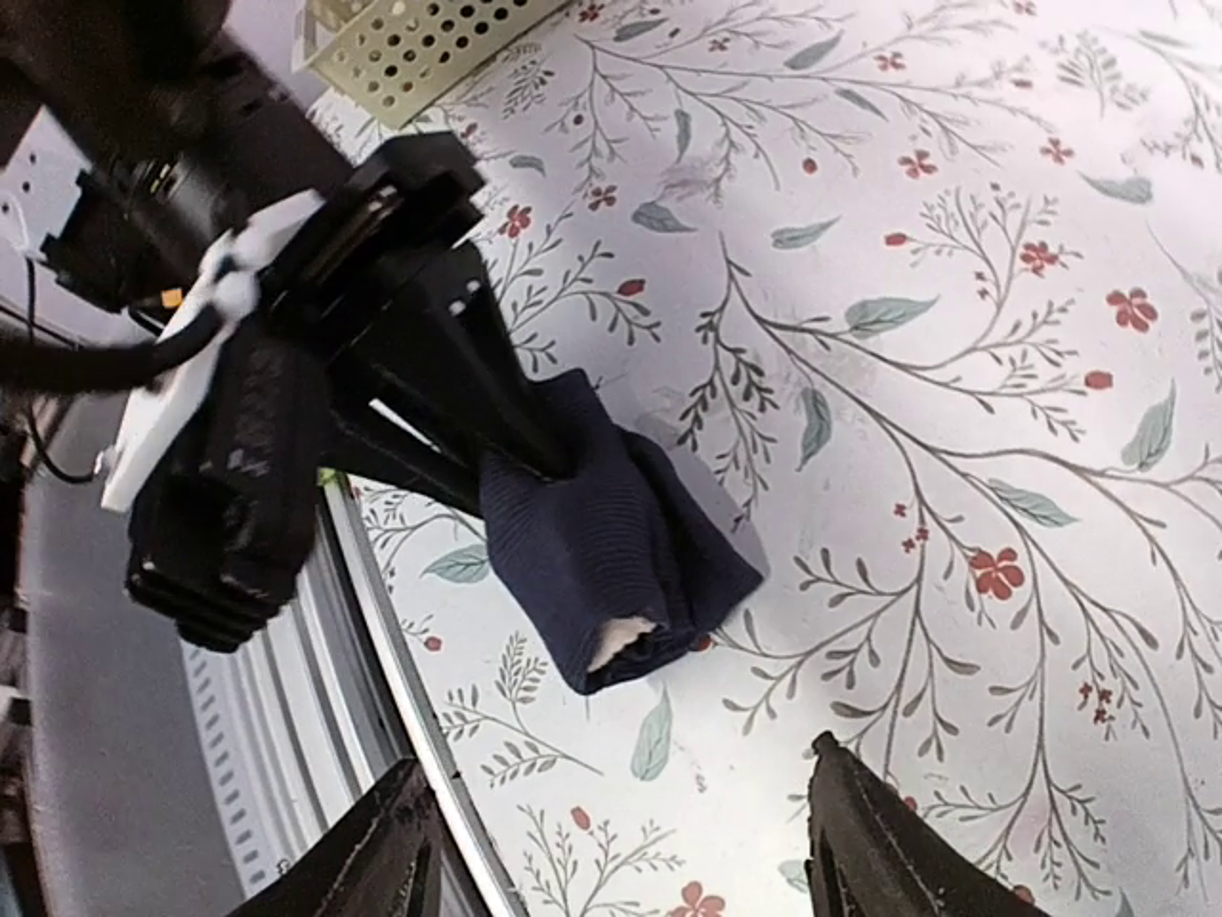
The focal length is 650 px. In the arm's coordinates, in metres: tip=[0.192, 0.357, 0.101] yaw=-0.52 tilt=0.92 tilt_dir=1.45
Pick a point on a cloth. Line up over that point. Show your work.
Cloth: pixel (621, 572)
Going straight down, the gripper lands at: (769, 741)
Error right in the image: about -0.025 m
Error up in the image: about 0.047 m
Image right, in the arm's axes = (cos(yaw), sin(yaw)) = (cos(-0.52), sin(-0.52)) = (0.868, -0.497)
Image up, in the arm's axes = (-sin(yaw), cos(yaw)) = (0.497, 0.868)
Move = error right * image right + error up * image up = -0.025 * (0.868, -0.497) + 0.047 * (0.497, 0.868) = (0.002, 0.053) m
New position = tip + move = (0.192, 0.357) + (0.002, 0.053) = (0.194, 0.410) m
Length of the move = sqrt(0.002^2 + 0.053^2) = 0.053 m
Already lined up (within 0.02 m)? 0.053 >= 0.02, so no
